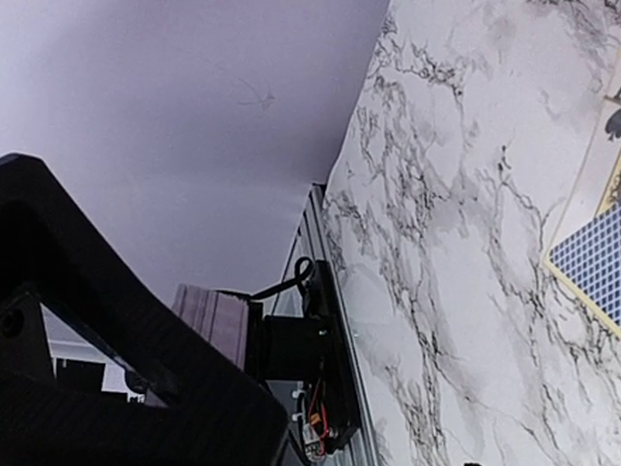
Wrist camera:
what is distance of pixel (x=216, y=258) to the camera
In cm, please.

68.0

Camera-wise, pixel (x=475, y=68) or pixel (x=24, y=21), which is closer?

pixel (x=475, y=68)

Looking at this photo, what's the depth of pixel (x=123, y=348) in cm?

7.2

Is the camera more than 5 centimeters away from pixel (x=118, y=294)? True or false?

True.

